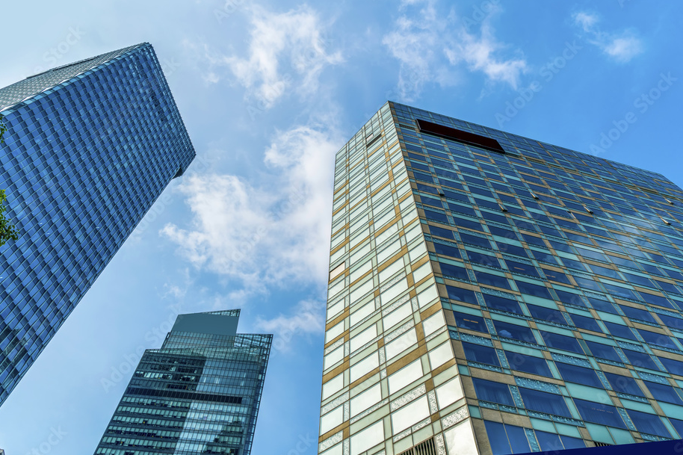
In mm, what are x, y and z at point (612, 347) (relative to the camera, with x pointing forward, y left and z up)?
(26752, -15690, -6964)

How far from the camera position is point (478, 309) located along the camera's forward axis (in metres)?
26.3

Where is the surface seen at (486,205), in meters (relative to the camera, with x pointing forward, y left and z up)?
(38.75, -12.26, 1.90)

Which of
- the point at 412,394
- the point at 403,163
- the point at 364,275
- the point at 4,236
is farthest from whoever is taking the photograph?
the point at 403,163

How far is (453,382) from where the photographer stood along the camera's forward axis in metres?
21.3

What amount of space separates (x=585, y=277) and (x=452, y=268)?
35.6ft

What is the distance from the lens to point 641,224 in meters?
44.1

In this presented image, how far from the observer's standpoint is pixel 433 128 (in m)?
55.3

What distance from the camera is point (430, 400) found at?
70.3 feet

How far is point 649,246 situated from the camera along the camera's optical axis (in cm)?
3977

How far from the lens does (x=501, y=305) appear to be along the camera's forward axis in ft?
90.0

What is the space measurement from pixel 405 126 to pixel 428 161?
10371 millimetres

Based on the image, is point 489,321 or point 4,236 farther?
point 489,321

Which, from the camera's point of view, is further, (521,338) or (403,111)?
(403,111)

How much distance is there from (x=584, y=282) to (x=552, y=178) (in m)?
21.1

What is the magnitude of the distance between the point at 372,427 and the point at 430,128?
39.9m

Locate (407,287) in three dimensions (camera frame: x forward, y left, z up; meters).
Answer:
(28.74, -4.15, -3.75)

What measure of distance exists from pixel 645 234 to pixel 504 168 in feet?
46.0

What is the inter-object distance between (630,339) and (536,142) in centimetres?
3933

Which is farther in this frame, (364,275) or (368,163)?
(368,163)

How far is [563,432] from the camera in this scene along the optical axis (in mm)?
20558

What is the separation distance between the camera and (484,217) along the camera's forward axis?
120ft

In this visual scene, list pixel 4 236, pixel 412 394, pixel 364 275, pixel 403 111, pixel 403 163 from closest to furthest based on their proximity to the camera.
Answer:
pixel 4 236 < pixel 412 394 < pixel 364 275 < pixel 403 163 < pixel 403 111
